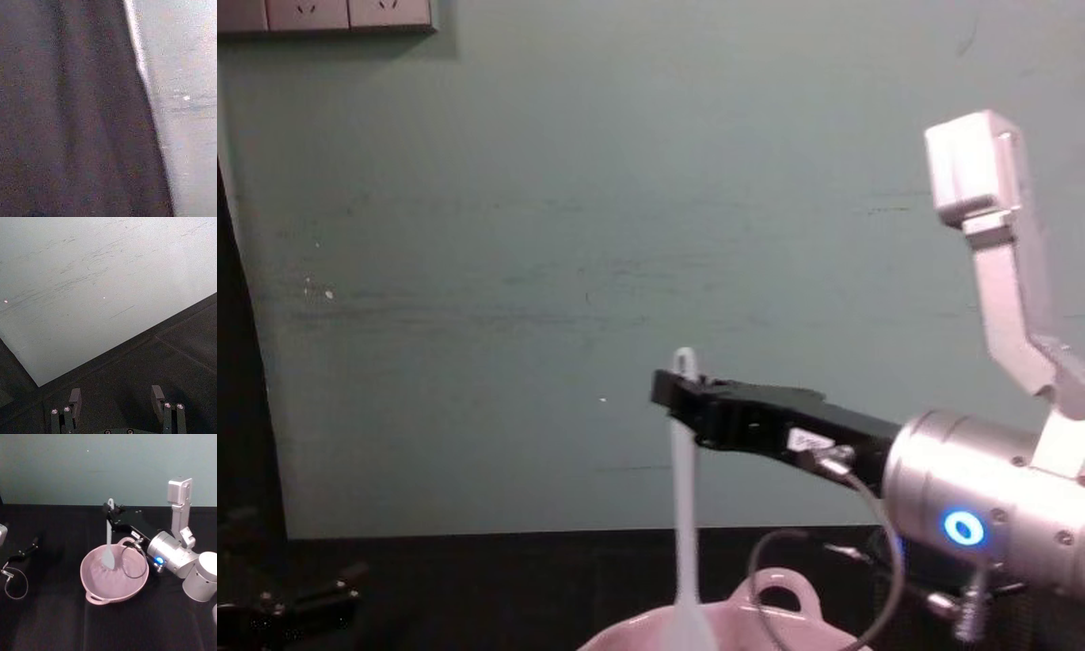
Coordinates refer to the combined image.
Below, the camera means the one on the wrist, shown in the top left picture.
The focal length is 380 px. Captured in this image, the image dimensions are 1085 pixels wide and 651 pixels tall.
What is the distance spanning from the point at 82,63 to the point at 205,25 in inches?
10.77

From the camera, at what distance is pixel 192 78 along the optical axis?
78.8 cm

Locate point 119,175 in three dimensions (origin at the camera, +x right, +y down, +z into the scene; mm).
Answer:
(28, 158, 890)

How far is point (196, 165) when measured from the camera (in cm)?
83.9

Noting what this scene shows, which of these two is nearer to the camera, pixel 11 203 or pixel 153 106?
pixel 11 203

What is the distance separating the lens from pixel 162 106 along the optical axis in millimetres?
869

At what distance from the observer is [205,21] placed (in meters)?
0.735

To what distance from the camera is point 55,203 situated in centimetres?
86.4

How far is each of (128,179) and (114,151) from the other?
2.94 inches

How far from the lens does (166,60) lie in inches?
32.51

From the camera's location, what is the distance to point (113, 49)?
0.843 meters

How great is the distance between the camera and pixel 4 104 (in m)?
0.799

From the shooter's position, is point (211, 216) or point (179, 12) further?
point (211, 216)

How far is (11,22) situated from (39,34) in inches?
2.32

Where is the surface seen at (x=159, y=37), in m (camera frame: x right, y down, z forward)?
(0.110, -0.150, 0.823)

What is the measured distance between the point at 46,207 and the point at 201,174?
0.359 metres

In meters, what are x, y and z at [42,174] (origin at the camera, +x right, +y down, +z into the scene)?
(-0.146, 0.148, 0.848)

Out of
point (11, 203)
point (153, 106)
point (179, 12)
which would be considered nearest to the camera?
point (179, 12)

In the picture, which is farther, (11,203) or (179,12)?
(11,203)

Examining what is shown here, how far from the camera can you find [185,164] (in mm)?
860

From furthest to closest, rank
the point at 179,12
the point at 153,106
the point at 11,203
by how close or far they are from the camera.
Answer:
1. the point at 153,106
2. the point at 11,203
3. the point at 179,12

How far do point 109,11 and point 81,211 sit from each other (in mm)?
457

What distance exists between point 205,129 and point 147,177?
17.9cm
